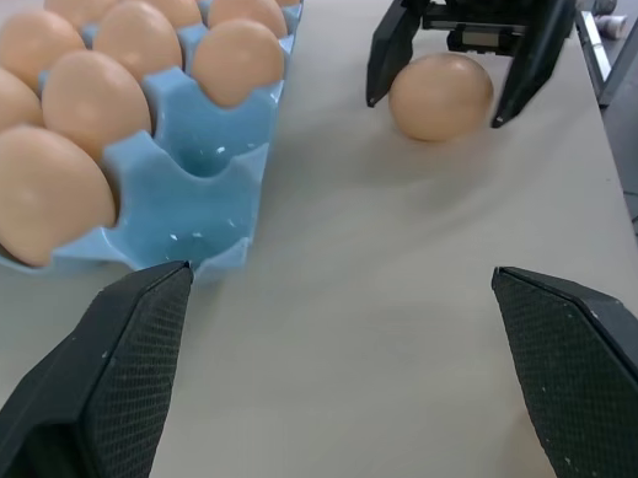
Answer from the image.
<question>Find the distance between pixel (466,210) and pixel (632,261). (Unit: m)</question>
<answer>0.066 meters</answer>
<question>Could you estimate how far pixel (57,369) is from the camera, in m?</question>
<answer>0.060 meters</answer>
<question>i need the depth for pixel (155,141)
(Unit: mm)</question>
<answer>188 millimeters</answer>
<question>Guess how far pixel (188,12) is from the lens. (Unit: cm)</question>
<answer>25.0 centimeters</answer>
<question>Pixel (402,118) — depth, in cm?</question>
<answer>21.6 centimeters</answer>
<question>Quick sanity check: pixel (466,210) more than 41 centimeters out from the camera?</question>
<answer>no</answer>
